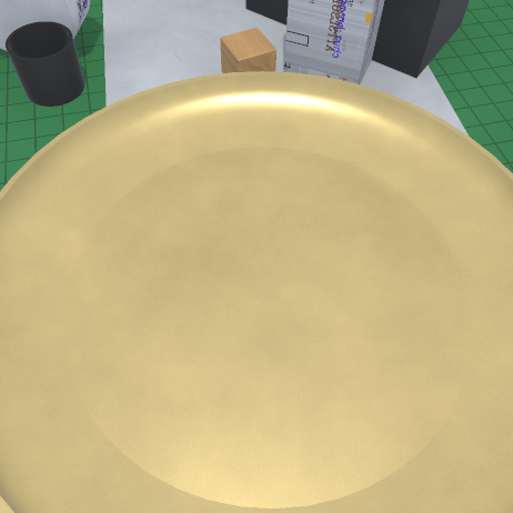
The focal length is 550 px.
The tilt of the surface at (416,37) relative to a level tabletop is 90 degrees.
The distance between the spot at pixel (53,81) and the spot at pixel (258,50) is 4.9 in.
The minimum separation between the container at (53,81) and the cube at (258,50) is 3.5 in.
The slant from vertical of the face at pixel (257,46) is 90 degrees.
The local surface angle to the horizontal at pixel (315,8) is 90 degrees.
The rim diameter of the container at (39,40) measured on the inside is 1.4 in.
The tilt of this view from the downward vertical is 34 degrees.
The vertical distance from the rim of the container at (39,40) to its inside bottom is 1.2 in.
